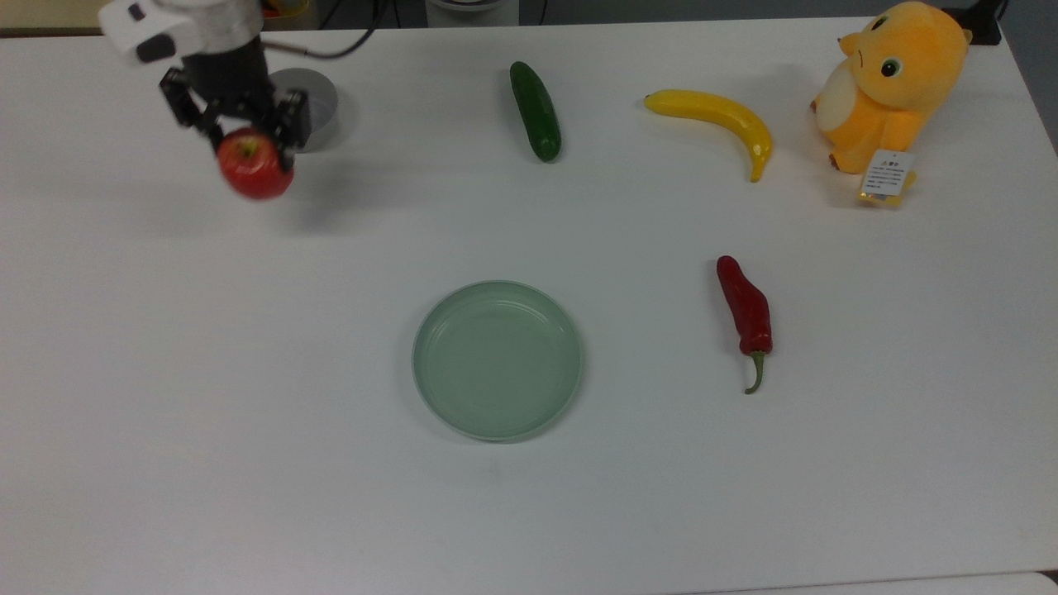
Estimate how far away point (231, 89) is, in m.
0.678
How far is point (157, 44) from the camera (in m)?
0.607
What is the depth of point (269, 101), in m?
0.714
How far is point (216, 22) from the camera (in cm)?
61.3
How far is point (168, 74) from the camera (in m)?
0.718
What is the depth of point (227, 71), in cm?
66.0
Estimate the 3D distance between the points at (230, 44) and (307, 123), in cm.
13.0
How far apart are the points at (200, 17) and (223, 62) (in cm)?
5.2
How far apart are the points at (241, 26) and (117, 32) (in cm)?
9.5
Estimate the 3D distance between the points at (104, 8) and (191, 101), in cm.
14.8
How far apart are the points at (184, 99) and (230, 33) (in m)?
0.147
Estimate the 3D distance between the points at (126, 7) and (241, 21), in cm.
9.1
